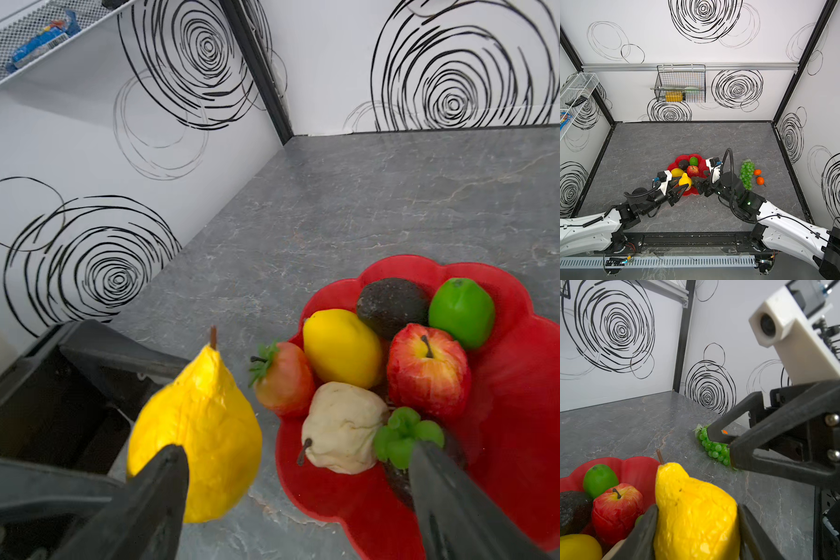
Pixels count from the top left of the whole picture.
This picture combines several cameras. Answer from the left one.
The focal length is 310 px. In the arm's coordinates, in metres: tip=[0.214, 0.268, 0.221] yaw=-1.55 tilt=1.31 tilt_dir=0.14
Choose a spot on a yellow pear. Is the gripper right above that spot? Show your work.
Yellow pear: pixel (199, 426)
Going straight down, the gripper lands at: (404, 552)
Error right in the picture ~ -0.040 m
Error up in the picture ~ 0.017 m
Picture right, in the arm's axes = (cos(yaw), sin(yaw)) = (cos(-1.55), sin(-1.55)) = (0.021, -1.000)
Picture up, in the arm's axes = (-sin(yaw), cos(yaw)) = (1.000, 0.021)
Move = error right * picture right + error up * picture up = -0.040 * (0.021, -1.000) + 0.017 * (1.000, 0.021) = (0.016, 0.040) m
Target = tip + move = (0.214, 0.268) + (0.016, 0.040) = (0.230, 0.308) m
Length of the move = sqrt(0.016**2 + 0.040**2) = 0.043 m
Lined up (within 0.02 m)? 0.043 >= 0.02, so no
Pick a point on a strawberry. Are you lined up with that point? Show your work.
Strawberry: pixel (281, 380)
Going straight down, the gripper lands at: (404, 552)
Error right in the picture ~ -0.065 m
Error up in the picture ~ 0.102 m
Picture right, in the arm's axes = (cos(yaw), sin(yaw)) = (cos(-1.55), sin(-1.55)) = (0.021, -1.000)
Picture up, in the arm's axes = (-sin(yaw), cos(yaw)) = (1.000, 0.021)
Move = error right * picture right + error up * picture up = -0.065 * (0.021, -1.000) + 0.102 * (1.000, 0.021) = (0.101, 0.067) m
Target = tip + move = (0.214, 0.268) + (0.101, 0.067) = (0.315, 0.335) m
Length of the move = sqrt(0.101**2 + 0.067**2) = 0.121 m
Lined up (within 0.02 m)? 0.121 >= 0.02, so no
